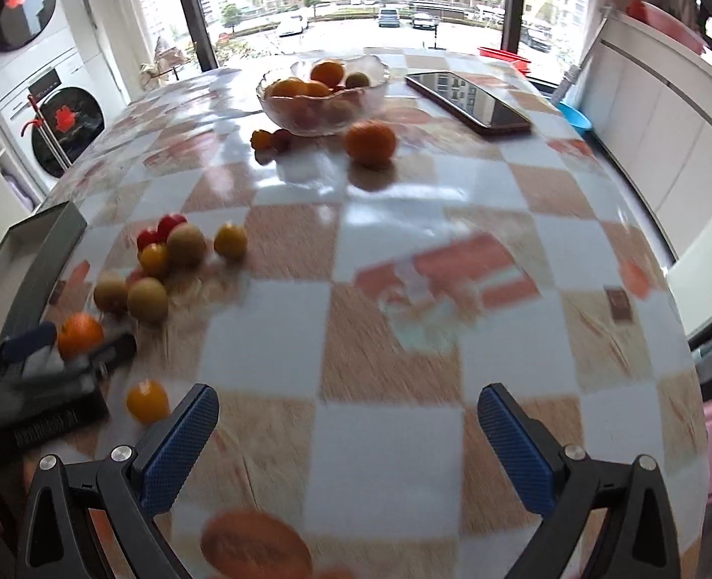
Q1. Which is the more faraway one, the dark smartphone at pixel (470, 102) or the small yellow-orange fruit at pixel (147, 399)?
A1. The dark smartphone.

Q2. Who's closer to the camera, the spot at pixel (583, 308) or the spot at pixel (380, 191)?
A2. The spot at pixel (583, 308).

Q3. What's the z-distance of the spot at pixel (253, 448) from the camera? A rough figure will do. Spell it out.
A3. Five inches.

